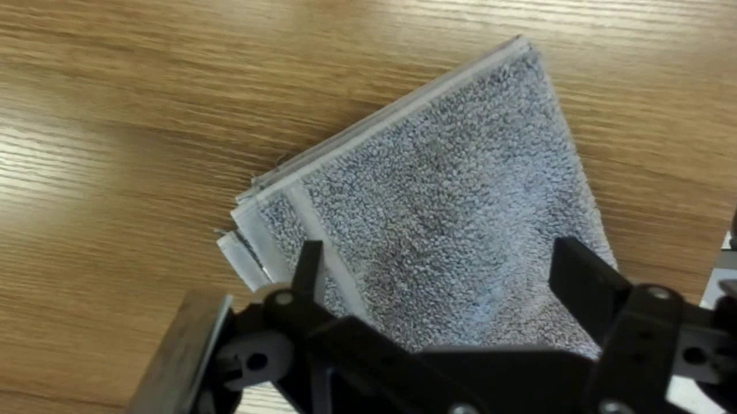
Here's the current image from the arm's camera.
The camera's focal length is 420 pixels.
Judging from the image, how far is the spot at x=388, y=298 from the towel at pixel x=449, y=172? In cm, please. 7.6 cm
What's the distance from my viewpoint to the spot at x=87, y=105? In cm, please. 23.9 cm
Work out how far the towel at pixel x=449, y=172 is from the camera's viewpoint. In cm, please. 21.8 cm
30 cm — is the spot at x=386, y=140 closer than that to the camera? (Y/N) Y
